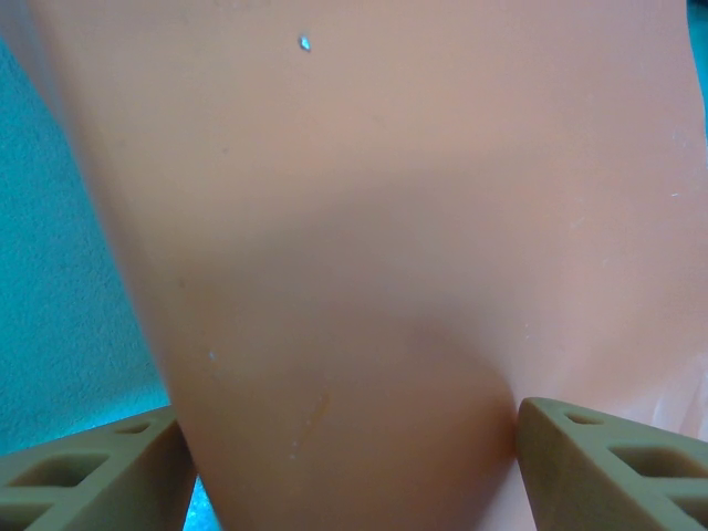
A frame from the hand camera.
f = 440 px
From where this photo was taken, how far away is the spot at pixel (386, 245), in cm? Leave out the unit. 8.5
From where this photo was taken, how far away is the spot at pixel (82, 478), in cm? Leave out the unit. 7.4
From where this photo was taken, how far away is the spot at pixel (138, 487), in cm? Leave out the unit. 7.0
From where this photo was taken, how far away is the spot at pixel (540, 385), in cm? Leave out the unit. 10.2
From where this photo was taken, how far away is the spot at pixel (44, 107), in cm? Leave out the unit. 10.4
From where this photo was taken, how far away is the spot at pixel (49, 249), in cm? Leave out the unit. 10.6
